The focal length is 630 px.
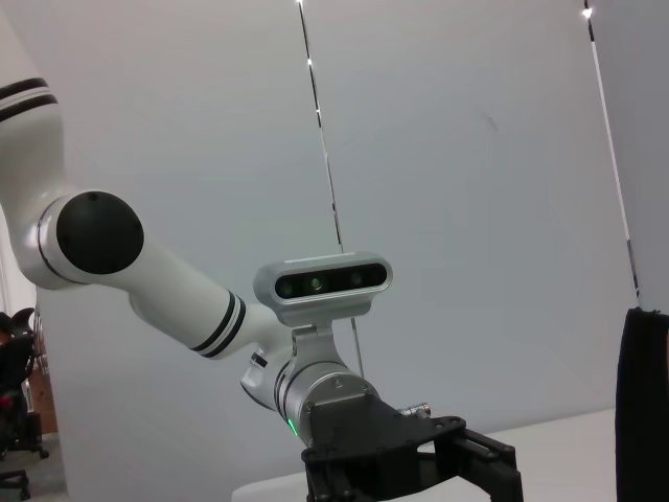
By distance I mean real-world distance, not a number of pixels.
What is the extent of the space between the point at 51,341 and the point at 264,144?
379 mm

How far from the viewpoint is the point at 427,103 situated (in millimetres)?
892

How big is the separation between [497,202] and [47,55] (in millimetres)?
639

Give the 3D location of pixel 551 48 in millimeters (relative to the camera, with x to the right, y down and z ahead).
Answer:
(299, -291, 910)

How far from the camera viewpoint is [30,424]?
399.1 centimetres

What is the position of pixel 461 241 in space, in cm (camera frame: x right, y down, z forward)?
(16.8, -1.6, 88.7)

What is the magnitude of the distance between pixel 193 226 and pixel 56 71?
0.889 ft

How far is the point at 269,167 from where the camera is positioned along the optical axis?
0.867m

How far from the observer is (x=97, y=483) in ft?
2.696

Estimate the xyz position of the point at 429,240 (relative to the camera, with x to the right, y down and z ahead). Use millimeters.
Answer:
(123, -18, 883)

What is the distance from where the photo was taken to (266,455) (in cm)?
84.3

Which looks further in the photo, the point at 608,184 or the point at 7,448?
the point at 7,448

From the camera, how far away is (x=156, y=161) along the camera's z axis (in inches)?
33.58

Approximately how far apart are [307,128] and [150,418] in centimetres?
44.1

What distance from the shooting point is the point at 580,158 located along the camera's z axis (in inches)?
35.70

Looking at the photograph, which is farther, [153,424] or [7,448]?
[7,448]

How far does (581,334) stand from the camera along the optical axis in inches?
35.19

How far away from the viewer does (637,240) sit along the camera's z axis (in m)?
0.887

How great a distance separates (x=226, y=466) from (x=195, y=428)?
0.065 meters

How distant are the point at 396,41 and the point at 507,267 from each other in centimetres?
35.3

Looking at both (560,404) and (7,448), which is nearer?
(560,404)
